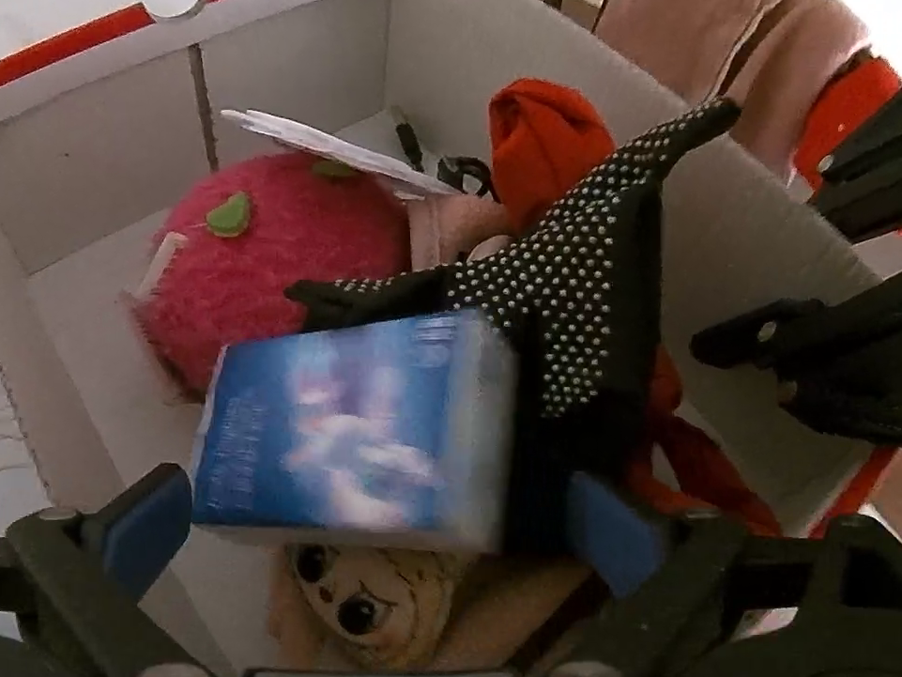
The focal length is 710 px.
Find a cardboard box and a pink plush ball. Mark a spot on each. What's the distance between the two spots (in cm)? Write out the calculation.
Cardboard box: at (67, 145), depth ≈ 25.2 cm
Pink plush ball: at (312, 225), depth ≈ 20.5 cm
Difference in the image plane ≈ 11.1 cm
Depth difference = 25.2 - 20.5 = 4.7 cm
Total distance = √(difference in the image plane² + depth difference²) = √(11.1² + 4.7²) = 12.1 cm
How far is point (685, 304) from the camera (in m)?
0.24
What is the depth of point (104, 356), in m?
0.27
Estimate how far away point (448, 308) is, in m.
0.18
